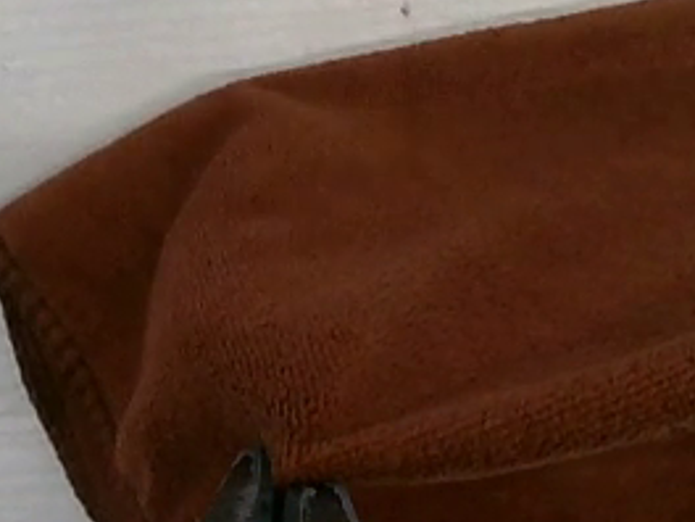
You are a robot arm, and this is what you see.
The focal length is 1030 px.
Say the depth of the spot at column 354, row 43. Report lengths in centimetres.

~22.6 centimetres

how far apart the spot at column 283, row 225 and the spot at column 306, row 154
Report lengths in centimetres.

~2.1 centimetres

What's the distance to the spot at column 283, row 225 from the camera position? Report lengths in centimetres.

~19.8 centimetres

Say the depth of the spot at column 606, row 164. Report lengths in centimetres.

~22.7 centimetres

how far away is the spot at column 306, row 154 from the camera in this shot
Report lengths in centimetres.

~21.2 centimetres

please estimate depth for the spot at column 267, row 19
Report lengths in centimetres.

~22.2 centimetres

